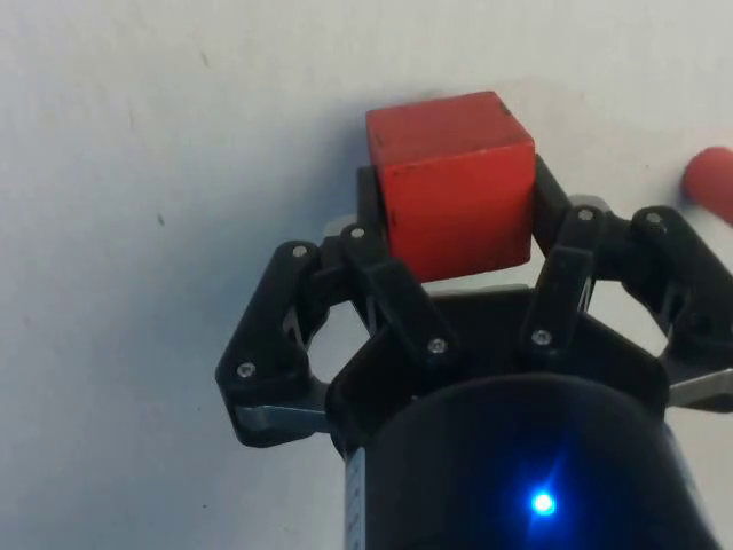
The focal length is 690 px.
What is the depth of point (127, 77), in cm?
25.9
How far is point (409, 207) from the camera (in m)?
0.210
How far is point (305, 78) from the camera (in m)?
0.272
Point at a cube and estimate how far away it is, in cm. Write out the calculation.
Location: (452, 183)
Edges: (383, 198), (535, 173)
Span in pixels = sqrt((535 - 383)^2 + (198 - 173)^2) = 154 px
True span ≈ 4.6 cm
Depth = focal length * true span / span in pixels = 690 * 4.6 / 154 = 20.6 cm
